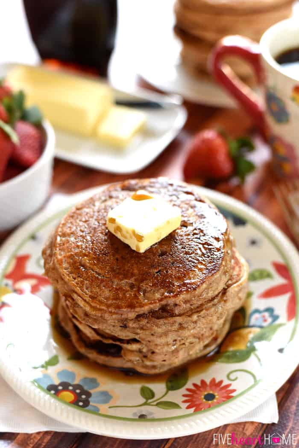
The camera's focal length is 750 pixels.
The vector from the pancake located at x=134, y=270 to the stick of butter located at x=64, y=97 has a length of 23.6 centimeters.
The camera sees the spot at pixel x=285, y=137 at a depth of 50.5 centimeters.
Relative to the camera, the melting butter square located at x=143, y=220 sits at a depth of 39.9 centimeters.
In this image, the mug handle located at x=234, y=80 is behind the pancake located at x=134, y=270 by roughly 16.0 centimeters.
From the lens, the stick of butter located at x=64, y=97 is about 58.4 centimeters away.
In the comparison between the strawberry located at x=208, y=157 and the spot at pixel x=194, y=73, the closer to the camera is the strawberry located at x=208, y=157.
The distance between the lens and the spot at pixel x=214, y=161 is 52.2 centimeters.
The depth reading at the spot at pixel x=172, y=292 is 38.3 centimeters.
